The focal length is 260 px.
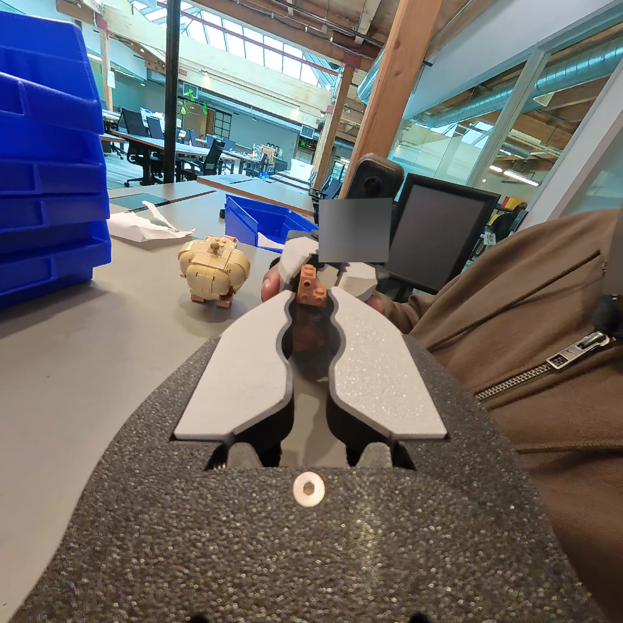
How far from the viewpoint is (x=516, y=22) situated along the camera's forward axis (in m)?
2.44

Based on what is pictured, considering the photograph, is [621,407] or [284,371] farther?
[621,407]

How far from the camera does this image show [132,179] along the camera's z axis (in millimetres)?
4163

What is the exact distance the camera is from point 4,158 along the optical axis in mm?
184

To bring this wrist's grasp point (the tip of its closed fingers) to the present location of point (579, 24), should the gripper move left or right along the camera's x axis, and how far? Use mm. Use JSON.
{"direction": "right", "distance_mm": 1854}

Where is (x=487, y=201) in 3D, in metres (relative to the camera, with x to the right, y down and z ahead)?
(0.468, -0.292, 0.694)

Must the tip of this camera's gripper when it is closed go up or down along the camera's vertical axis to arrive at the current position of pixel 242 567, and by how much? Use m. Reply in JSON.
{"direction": "down", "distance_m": 0.050}

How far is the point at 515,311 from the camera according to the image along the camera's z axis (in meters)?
0.23

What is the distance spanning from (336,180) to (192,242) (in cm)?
520.1

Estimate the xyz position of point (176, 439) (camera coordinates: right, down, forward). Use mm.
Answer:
(-32, 31, 63)

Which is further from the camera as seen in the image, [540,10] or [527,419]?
[540,10]

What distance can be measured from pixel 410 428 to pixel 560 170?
2443 mm

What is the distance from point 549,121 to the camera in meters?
3.85

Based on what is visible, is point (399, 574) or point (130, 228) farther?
point (130, 228)

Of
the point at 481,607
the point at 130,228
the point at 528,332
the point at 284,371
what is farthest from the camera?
the point at 130,228

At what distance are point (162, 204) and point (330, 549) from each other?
1149mm

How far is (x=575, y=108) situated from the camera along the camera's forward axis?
3.44 meters

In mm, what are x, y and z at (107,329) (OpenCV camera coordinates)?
(-193, 17, 248)

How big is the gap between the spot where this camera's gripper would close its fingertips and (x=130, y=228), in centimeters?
40.3

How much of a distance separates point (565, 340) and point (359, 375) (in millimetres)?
203

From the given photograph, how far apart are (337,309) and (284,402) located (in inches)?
1.96

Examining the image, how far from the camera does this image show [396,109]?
138.5 centimetres

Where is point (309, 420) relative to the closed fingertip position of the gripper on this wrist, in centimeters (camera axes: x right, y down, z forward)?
(-0.1, 10.3, 8.1)

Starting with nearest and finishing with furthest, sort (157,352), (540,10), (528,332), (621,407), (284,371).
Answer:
(284,371)
(621,407)
(528,332)
(157,352)
(540,10)

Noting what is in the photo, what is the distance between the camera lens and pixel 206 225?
886 mm

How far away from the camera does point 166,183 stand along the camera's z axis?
127.5 centimetres

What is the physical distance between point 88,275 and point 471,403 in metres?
0.38
